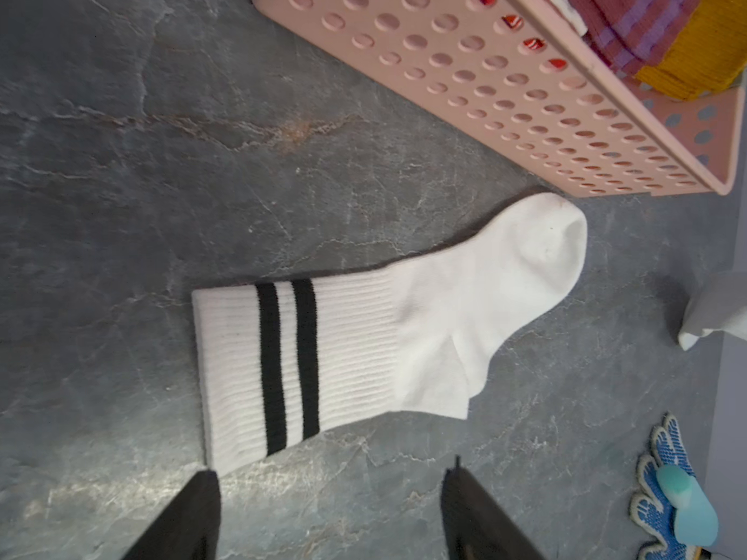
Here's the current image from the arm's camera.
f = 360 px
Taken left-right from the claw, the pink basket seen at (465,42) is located 5.6 cm to the right.
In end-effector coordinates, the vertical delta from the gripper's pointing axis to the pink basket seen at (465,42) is 10.3 cm up.
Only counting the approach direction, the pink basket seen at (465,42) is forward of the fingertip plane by 10.4 cm.
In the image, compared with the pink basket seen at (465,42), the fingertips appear lower.
